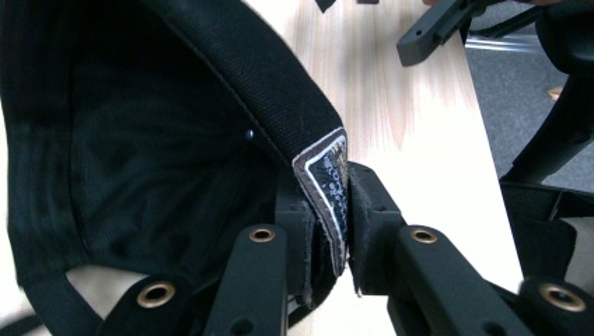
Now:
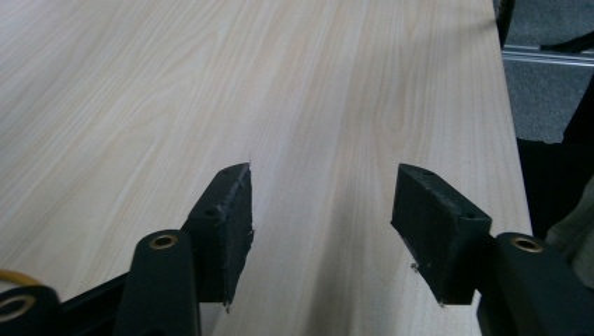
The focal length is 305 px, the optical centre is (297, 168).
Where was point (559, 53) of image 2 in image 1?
[485, 38]
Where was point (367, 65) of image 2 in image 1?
hidden
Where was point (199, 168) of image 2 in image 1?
out of view
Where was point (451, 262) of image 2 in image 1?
on the gripper
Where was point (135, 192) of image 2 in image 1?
out of view
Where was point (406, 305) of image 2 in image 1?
out of view
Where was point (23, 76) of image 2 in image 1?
out of view
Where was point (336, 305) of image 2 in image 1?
out of view
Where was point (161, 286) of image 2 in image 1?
on the gripper
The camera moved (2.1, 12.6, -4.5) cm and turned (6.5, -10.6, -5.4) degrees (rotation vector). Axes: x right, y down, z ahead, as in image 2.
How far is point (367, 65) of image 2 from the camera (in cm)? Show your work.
In image 1: hidden, so can't triangulate
Depth ≈ 23.3 cm
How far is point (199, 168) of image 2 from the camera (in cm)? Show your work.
In image 1: out of view, so can't triangulate
Depth ≈ 19.3 cm
